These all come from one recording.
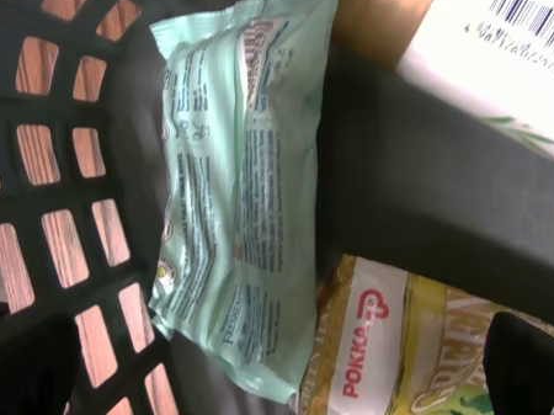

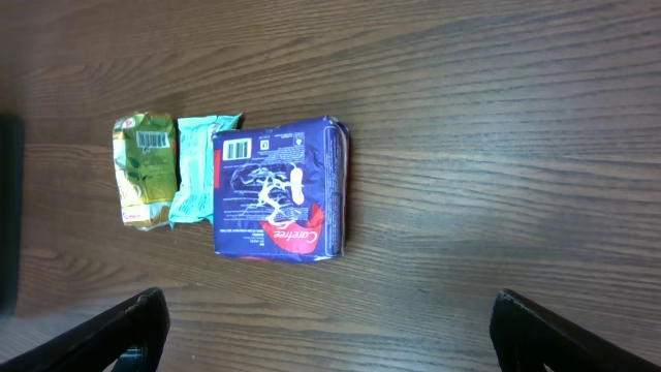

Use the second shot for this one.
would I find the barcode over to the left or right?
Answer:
left
